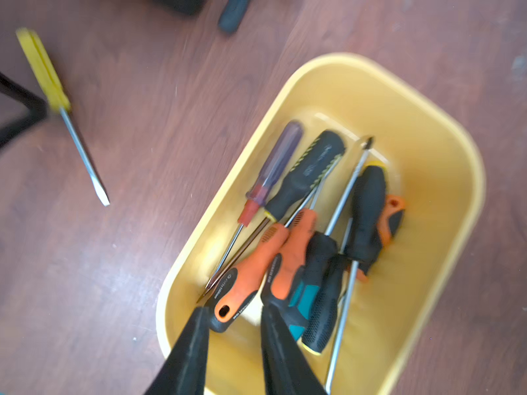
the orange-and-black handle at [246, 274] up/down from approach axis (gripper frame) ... down by 5.2 cm
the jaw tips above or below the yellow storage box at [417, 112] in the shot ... below
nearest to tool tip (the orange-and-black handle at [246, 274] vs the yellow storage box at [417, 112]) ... the orange-and-black handle
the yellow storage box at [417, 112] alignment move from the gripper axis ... right by 14.0 cm; up by 6.4 cm
